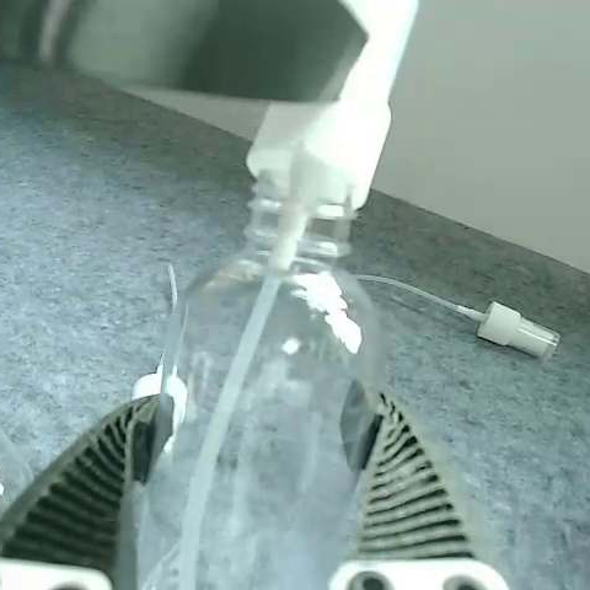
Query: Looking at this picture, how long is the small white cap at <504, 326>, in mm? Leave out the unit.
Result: 43
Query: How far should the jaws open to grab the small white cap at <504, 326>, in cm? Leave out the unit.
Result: 1.7
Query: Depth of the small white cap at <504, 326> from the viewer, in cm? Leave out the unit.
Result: 32.8
